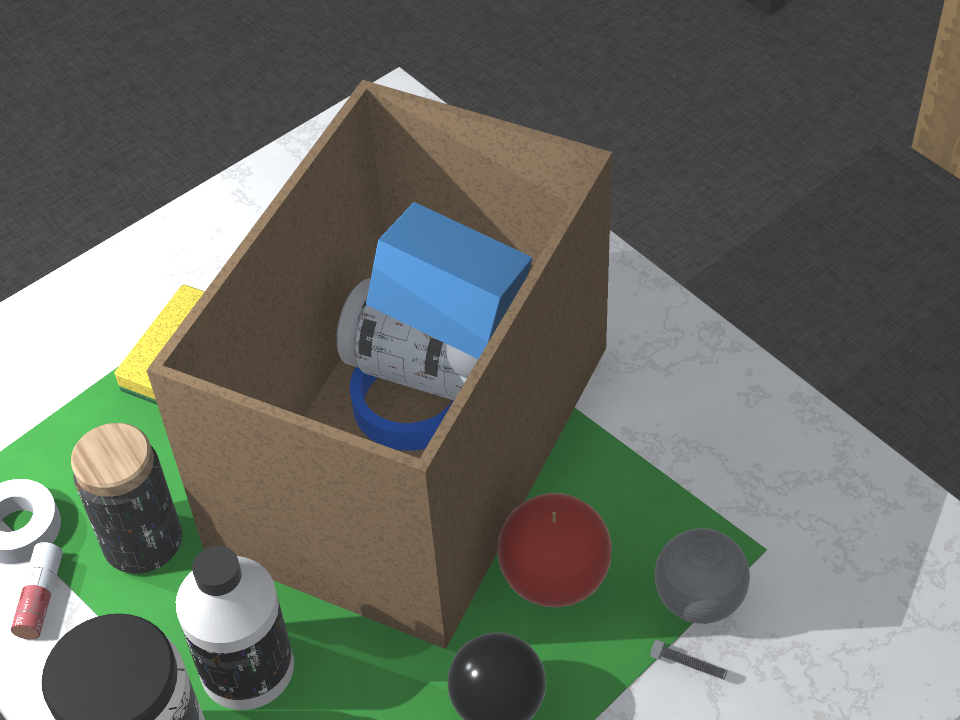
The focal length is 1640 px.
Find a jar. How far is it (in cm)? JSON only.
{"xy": [126, 497], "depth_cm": 114.2}
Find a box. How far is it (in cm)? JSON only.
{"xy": [445, 278], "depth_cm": 111.5}
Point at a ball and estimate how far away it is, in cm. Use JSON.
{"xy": [702, 576], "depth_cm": 112.6}
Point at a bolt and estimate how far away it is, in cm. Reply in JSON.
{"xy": [685, 660], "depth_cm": 114.6}
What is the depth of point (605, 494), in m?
1.246
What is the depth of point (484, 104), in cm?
246.1
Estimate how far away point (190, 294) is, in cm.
135.7
